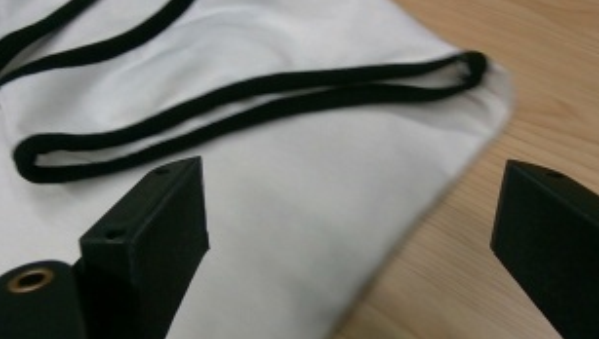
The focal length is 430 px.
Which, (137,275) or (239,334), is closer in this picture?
(137,275)

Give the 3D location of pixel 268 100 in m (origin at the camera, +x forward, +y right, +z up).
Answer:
(0.173, -0.013, 0.028)

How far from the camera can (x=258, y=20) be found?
0.665 feet

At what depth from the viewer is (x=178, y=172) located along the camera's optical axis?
0.092 meters

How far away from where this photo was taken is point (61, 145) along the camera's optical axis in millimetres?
163

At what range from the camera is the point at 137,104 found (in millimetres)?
178

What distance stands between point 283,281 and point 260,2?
0.456 feet

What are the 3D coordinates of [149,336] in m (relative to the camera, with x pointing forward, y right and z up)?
(0.072, -0.025, -0.028)

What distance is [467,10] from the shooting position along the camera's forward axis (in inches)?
7.85

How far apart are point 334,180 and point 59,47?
147mm

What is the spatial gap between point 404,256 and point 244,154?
7.0 cm

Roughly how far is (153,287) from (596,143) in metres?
0.165

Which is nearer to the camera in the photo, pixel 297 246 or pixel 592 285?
pixel 592 285

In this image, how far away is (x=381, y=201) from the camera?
0.490 feet

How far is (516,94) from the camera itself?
17.3 cm

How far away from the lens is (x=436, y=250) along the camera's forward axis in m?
0.142

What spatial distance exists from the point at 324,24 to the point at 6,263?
0.520ft

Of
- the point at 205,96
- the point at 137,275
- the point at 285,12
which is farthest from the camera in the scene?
the point at 285,12

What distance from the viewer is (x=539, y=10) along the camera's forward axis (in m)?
0.197

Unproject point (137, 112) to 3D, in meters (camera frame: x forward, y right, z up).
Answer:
(0.176, -0.067, 0.024)

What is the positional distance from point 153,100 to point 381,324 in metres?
0.125

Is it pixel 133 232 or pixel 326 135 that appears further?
pixel 326 135

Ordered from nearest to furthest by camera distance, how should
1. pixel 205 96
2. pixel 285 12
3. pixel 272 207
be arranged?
pixel 272 207 → pixel 205 96 → pixel 285 12
